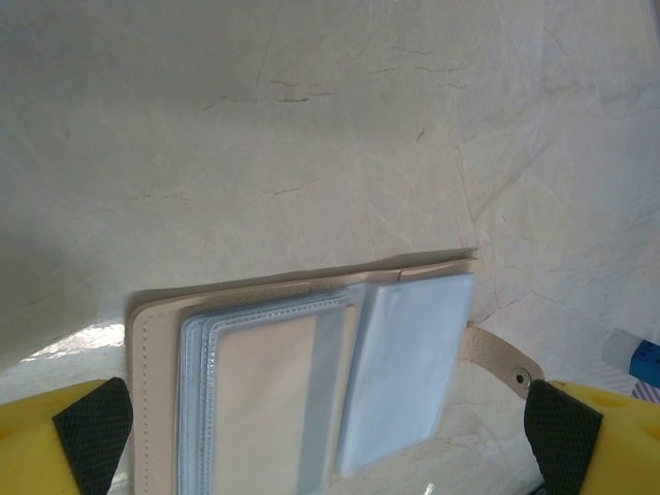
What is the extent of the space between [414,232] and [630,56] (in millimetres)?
179

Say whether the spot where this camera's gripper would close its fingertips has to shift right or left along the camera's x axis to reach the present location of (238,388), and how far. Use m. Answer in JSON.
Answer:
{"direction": "left", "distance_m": 0.029}

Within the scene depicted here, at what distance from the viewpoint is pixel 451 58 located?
5.85 inches

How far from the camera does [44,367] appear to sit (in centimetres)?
10.4

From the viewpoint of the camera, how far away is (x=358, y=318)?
0.522ft

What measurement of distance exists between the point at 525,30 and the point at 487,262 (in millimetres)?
109

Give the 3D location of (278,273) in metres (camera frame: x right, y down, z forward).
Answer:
(-0.015, 0.008, 0.137)

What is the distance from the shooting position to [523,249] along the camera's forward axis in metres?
0.23

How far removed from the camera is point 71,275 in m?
0.10

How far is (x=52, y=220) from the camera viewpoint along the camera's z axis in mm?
94

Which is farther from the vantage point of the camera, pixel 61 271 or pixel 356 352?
pixel 356 352

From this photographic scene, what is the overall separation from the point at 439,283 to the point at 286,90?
0.11 metres

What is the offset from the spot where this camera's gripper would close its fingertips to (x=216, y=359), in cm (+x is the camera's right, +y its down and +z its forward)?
(-3.4, -0.1, 3.1)

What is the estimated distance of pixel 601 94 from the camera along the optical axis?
0.22m

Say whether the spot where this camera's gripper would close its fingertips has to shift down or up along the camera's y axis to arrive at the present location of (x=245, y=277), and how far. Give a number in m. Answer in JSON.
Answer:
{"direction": "up", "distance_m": 0.026}

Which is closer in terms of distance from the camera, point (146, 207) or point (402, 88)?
point (146, 207)

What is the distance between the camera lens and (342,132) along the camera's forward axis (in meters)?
0.13

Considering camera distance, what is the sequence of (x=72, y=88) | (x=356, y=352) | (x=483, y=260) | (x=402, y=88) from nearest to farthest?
(x=72, y=88)
(x=402, y=88)
(x=356, y=352)
(x=483, y=260)

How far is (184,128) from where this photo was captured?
0.341 feet

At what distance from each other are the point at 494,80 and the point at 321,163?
0.09 m

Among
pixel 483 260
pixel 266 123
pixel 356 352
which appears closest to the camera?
pixel 266 123

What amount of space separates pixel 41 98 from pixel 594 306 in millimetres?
393

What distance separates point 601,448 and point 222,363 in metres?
0.10

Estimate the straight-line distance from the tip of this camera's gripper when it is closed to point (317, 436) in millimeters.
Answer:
83

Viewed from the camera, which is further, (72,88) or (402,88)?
(402,88)

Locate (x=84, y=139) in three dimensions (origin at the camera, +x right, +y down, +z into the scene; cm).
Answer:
(-5.5, -2.5, 9.2)

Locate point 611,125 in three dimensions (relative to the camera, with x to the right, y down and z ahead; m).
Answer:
(0.173, -0.075, 0.242)
